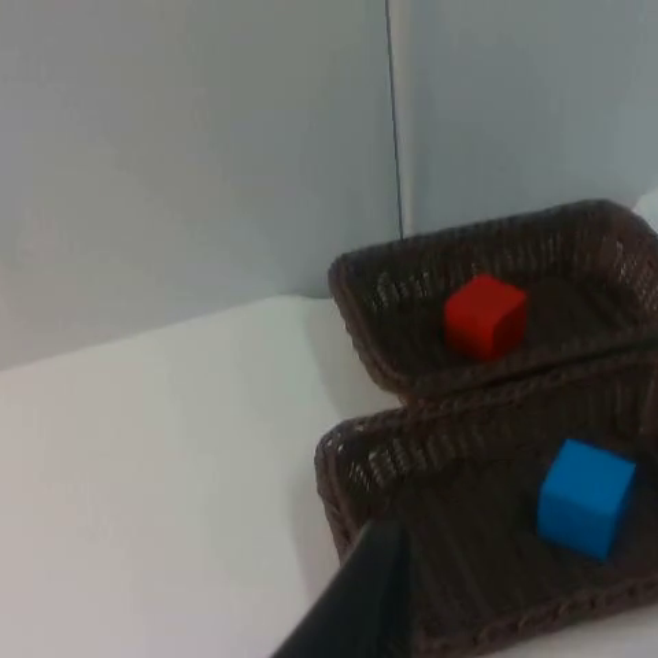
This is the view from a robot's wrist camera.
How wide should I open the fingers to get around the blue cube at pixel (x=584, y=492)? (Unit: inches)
about 2.0 inches
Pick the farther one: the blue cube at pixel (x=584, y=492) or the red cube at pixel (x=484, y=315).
the red cube
